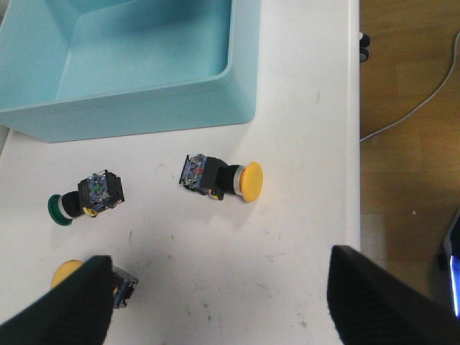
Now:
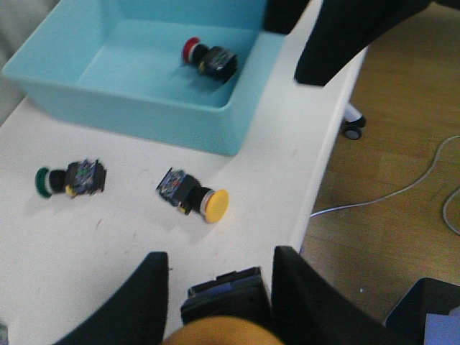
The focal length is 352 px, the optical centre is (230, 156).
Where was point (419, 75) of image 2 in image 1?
out of view
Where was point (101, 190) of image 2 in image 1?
[122, 201]
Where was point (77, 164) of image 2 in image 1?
[87, 180]
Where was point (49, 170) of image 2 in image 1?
[60, 196]
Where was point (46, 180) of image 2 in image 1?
[60, 206]
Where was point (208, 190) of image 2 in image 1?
[237, 167]
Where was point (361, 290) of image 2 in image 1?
[414, 212]
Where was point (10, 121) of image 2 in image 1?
[6, 158]
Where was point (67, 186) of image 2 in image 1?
[84, 207]
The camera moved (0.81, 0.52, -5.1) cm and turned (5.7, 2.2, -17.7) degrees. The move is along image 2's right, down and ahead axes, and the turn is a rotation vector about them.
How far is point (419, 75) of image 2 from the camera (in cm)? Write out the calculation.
In image 1: out of view, so can't triangulate
Depth ≈ 142.7 cm
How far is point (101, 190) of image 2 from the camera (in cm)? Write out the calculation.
In image 1: (122, 201)
Lens distortion: small
Without the rotation = (122, 201) rotated by (-5.7, -2.2, 17.7) degrees = (91, 199)
Shift in x = 91 - 101 = -10 px
Pixels from centre = 91 - 230 = -139 px
Depth = (focal length × move right - pixels from centre × move ahead) / shift = (352 × 0.81 - (-139) × (-5.1)) / (-10) = (285.12 - 708.9) / (-10) = -423.78 / (-10) = 42.4 cm
